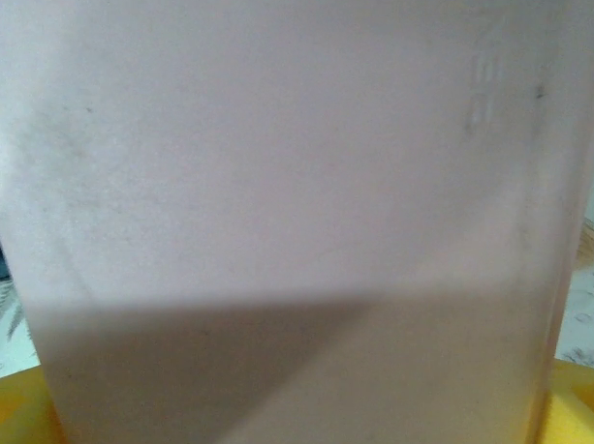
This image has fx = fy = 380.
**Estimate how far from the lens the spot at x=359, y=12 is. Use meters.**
Around 0.048 meters.

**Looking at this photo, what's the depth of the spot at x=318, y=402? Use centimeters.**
Somewhere near 6.2 centimeters.

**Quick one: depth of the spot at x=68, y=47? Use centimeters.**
Its depth is about 4.9 centimeters.

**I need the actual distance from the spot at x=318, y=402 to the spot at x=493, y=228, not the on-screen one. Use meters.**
Just about 0.039 meters.

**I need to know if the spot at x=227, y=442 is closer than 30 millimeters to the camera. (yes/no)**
no

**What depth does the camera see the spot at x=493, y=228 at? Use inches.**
The depth is 2.2 inches.

